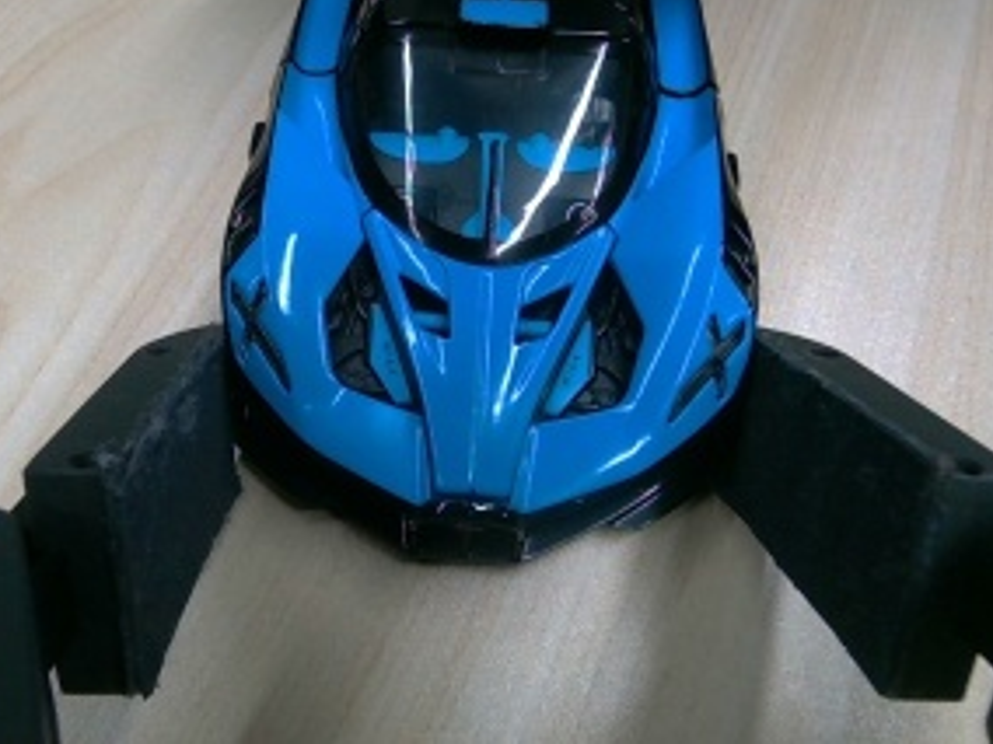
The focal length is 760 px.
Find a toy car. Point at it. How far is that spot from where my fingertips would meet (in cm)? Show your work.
Where the fingertips would meet: at (477, 375), depth ≈ 11.4 cm
Toy car: at (491, 263), depth ≈ 8.4 cm
Ahead = object depth - fingertip depth = 8.4 - 11.4 = -3.0 cm
Right of the fingertips ≈ -0.1 cm
Down from the fingertips ≈ -1.4 cm
Total distance = √(ahead² + right² + down²) = √((-3.0)² + (-0.1)² + (-1.4)²) = 3.3 cm
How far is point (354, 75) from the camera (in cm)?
9.4
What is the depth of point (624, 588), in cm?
9.8
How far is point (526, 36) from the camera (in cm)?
9.5
